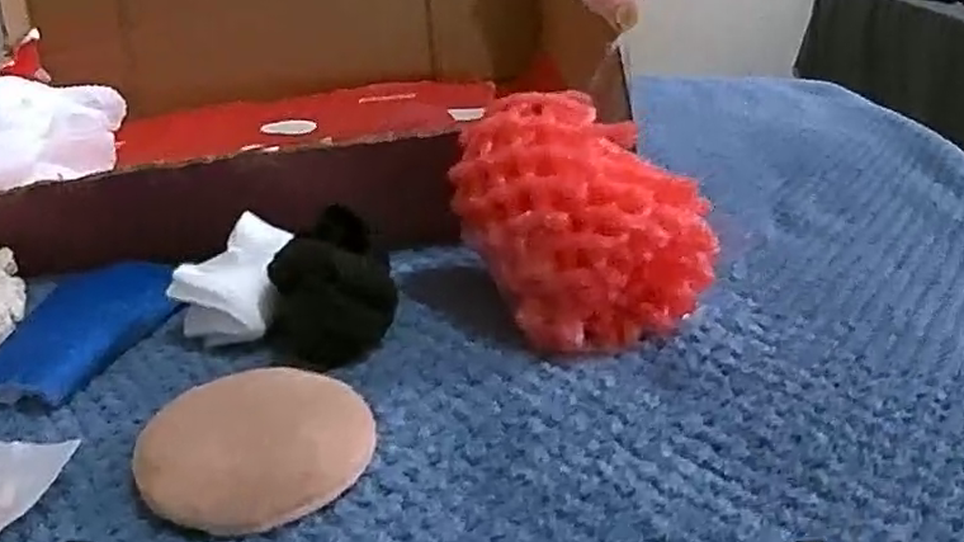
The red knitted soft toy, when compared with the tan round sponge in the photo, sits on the right.
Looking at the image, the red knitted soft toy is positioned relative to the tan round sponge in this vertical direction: up.
